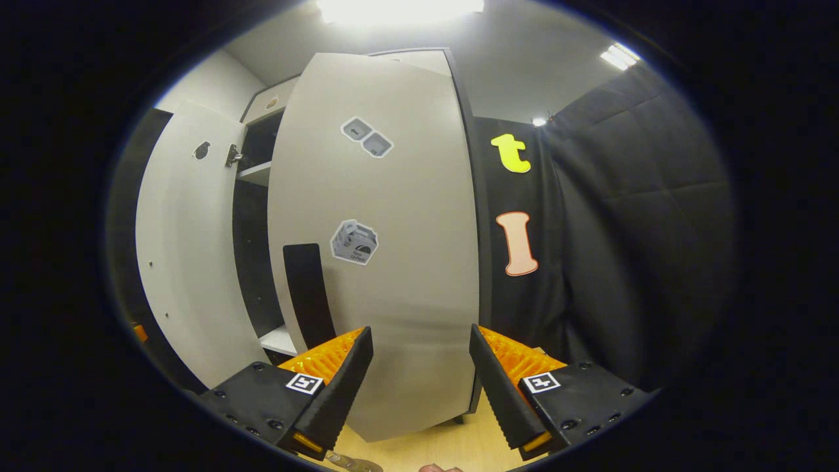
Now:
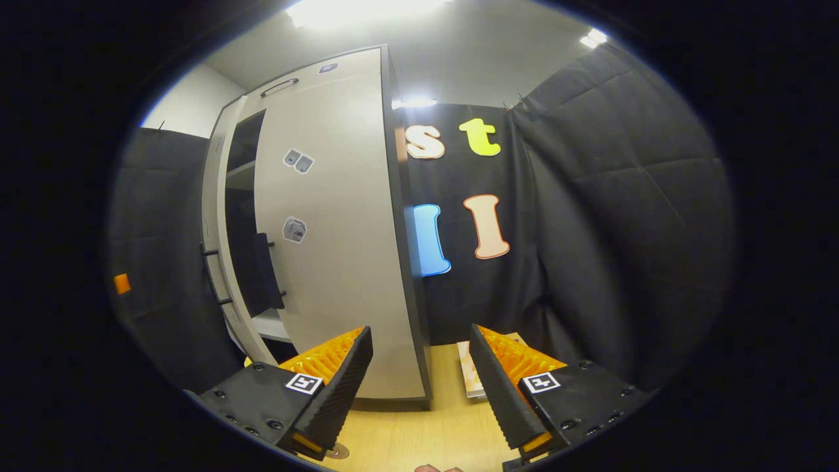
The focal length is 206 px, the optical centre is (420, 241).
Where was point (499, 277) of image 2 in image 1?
[525, 294]
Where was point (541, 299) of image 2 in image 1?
[563, 315]
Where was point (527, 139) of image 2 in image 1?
[556, 157]
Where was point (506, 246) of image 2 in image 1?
[535, 264]
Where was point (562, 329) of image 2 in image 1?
[581, 343]
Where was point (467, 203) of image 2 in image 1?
[499, 220]
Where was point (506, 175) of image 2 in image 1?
[535, 193]
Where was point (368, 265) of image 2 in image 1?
[449, 287]
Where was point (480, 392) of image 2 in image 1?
hidden
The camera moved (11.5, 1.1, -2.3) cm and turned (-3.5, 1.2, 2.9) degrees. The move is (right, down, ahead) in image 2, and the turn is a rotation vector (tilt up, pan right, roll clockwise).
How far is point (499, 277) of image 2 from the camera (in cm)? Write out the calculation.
Same point in image 1: (525, 294)
Lens distortion: too large to triangulate
Depth by eye ≈ 87.1 cm
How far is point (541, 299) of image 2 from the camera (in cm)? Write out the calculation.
Same point in image 1: (563, 315)
Lens distortion: too large to triangulate
Depth by eye ≈ 84.7 cm
